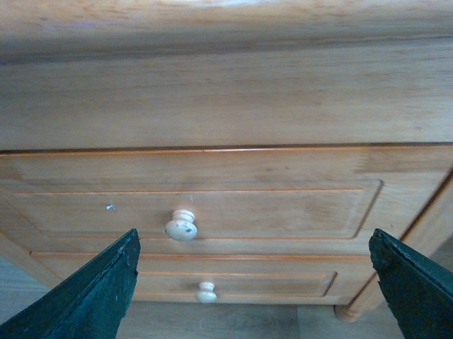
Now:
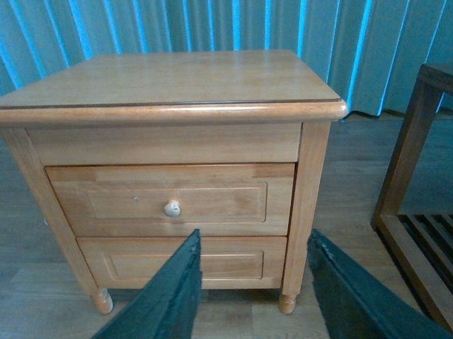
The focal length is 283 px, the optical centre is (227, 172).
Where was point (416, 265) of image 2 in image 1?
out of view
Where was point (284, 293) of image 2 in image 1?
[352, 308]
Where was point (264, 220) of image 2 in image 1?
[353, 237]
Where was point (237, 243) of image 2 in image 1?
[295, 263]
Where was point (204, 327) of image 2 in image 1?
[234, 338]
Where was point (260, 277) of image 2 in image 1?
[321, 295]
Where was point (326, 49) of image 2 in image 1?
out of view
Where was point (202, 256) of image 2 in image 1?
[235, 274]
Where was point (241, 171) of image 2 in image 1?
[331, 162]
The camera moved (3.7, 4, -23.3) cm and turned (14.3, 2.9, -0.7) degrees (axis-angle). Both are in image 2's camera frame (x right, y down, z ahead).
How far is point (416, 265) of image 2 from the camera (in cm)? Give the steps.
Same point in image 1: out of view, so can't triangulate
Estimated depth ≈ 64.5 cm
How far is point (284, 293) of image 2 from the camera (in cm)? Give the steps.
Same point in image 1: (352, 308)
Lens distortion: small
Corrected for the turn = (352, 308) rotated by (-14.3, -2.9, 0.7) degrees = (353, 406)
Disparity in y = 406 - 293 = 113 px
Pixels from centre = 406 - 172 = 234 px
Depth = (focal length × move down - pixels from centre × move ahead) / disparity = (283 × 4 - 234 × (-23.3)) / 113 = (1132 - (-5452.2)) / 113 = 6584.2 / 113 = 58.3 cm
